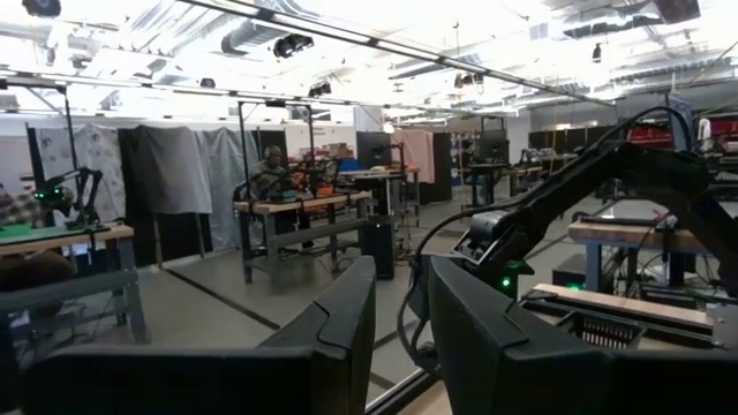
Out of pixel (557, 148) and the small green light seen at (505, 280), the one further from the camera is pixel (557, 148).
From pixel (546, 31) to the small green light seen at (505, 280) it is 5.46 m.
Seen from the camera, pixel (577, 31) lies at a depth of 4.72 m.
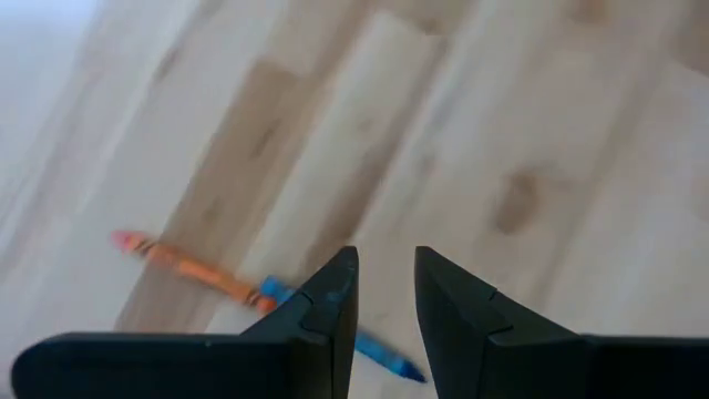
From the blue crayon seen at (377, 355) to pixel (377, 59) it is 0.15 m.
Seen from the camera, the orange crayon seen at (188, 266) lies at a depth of 0.18 m.
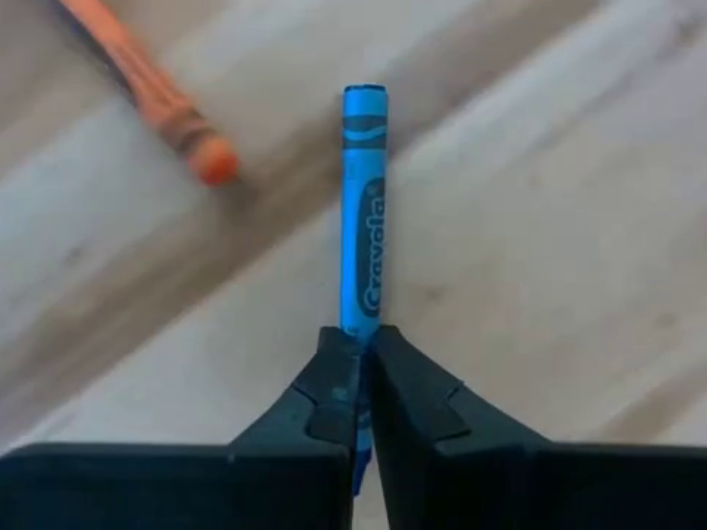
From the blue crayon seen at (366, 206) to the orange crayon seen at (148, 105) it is 0.05 m.
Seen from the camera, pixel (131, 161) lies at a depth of 0.09 m.
